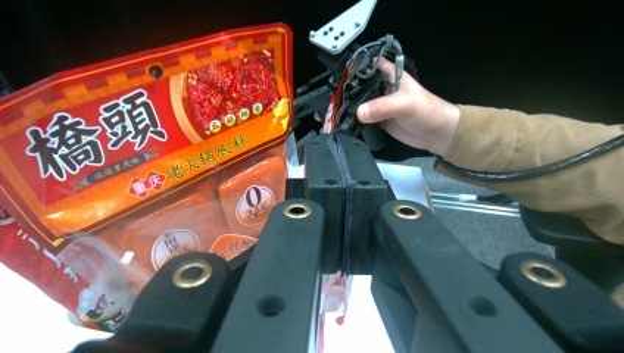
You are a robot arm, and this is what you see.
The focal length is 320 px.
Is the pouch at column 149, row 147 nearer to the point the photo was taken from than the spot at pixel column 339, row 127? yes
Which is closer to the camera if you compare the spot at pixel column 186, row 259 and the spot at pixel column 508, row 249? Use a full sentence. Checking the spot at pixel column 186, row 259 against the spot at pixel column 508, row 249, the one with less depth is the spot at pixel column 186, row 259.
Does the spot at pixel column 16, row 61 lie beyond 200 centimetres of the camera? no
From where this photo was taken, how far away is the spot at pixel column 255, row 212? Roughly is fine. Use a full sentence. Looking through the camera, the spot at pixel column 255, row 212 is about 26 centimetres away.
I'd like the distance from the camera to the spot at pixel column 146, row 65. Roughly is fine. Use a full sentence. From where the picture was taken, the spot at pixel column 146, row 65 is about 18 centimetres away.
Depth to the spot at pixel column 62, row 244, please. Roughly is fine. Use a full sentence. The distance from the camera to the spot at pixel column 62, row 244 is 20 centimetres.
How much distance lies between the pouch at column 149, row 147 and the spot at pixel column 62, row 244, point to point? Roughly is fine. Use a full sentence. The distance from the pouch at column 149, row 147 to the spot at pixel column 62, row 244 is 9 centimetres.
